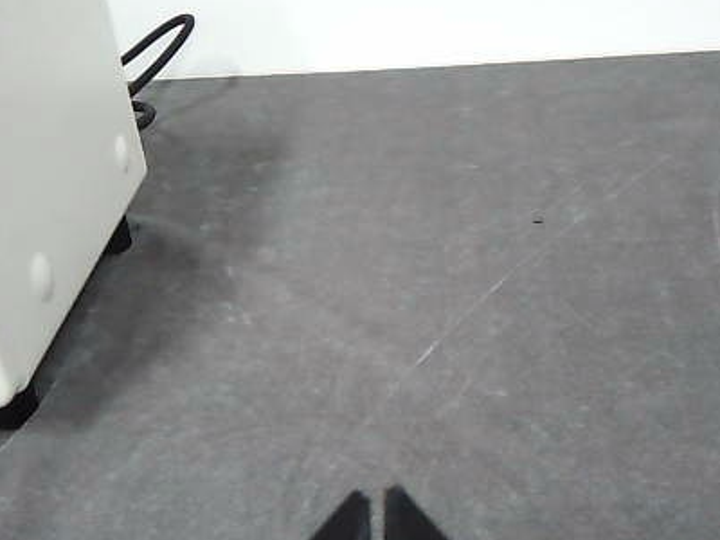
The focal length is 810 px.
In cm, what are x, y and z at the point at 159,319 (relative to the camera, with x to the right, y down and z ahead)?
(-9.5, 2.4, 38.6)

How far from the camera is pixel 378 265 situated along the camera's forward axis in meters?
0.416

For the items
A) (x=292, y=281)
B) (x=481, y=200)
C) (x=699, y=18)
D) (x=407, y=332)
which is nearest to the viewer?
(x=407, y=332)

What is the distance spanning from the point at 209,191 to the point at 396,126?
14.9 cm

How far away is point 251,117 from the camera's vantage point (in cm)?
61.6

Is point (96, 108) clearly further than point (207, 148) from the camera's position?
No

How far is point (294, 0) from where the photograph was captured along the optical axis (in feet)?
2.183

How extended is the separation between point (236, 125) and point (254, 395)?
1.040 ft

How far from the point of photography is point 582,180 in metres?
0.486

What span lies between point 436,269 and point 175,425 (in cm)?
15.7

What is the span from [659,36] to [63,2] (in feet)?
1.609

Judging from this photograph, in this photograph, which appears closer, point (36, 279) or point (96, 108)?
point (36, 279)

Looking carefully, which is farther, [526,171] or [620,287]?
[526,171]

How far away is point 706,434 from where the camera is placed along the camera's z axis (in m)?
0.294

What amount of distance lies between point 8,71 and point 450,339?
20.3 cm

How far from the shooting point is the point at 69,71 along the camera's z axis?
0.355 m

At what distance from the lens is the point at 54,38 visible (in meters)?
0.342

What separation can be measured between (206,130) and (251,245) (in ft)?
0.610

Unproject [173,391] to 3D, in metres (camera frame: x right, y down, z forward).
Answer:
(-0.078, 0.051, 0.338)

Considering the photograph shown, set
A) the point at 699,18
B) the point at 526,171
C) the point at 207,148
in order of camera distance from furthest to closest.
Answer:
1. the point at 699,18
2. the point at 207,148
3. the point at 526,171

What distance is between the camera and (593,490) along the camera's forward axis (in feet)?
0.897

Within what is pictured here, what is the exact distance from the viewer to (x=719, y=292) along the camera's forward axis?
1.223 feet

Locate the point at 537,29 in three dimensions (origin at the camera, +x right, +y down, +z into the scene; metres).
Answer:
(0.144, -0.194, 0.671)
